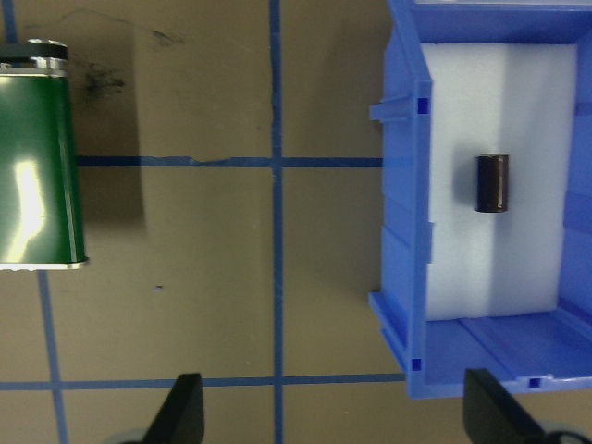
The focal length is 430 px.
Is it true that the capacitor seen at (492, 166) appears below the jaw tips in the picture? No.
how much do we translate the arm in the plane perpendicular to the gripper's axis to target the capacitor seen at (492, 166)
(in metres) Shift it 0.166 metres to the right and 0.088 metres up.
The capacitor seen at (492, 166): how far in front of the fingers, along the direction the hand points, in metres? 0.242 metres more.
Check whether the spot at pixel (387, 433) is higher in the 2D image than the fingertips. No.
